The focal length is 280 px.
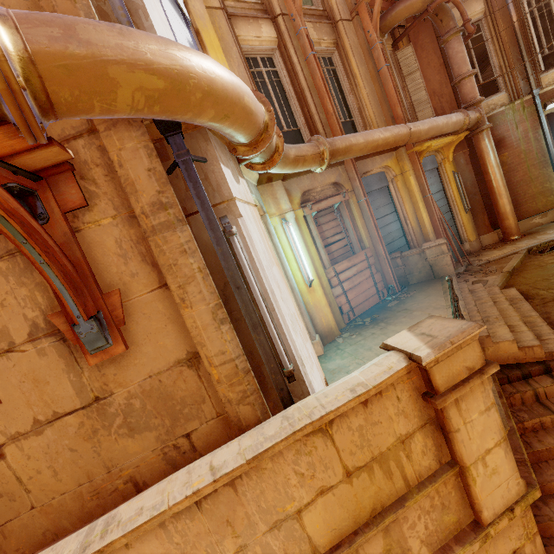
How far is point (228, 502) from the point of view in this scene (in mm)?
2115

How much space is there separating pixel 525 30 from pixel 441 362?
1369 centimetres

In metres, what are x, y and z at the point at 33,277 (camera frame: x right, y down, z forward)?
(-1.97, 0.00, 2.24)

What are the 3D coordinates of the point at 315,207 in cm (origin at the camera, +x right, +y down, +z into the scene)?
(95, -172, 684)

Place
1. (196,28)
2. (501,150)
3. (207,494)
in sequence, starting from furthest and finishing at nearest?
(501,150), (196,28), (207,494)

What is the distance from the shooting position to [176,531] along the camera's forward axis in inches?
79.5

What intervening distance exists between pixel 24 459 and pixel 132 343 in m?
1.25

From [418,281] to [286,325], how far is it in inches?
256

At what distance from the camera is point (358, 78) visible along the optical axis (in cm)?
832

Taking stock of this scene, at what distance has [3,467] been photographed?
2260mm

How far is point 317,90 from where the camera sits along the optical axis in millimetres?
7312

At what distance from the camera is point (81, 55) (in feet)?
5.05

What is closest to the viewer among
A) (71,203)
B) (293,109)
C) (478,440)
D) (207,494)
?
(207,494)

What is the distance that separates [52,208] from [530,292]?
348 inches

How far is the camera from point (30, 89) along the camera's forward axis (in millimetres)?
1464

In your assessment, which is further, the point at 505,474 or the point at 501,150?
the point at 501,150

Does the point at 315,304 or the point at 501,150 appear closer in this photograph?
the point at 315,304

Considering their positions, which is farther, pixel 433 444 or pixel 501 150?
pixel 501 150

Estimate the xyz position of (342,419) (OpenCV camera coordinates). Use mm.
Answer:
(557, 1214, 2361)

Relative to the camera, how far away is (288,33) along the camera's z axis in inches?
280

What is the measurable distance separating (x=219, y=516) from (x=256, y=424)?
68cm

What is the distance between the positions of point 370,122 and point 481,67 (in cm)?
1301

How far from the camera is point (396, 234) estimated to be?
8695 mm
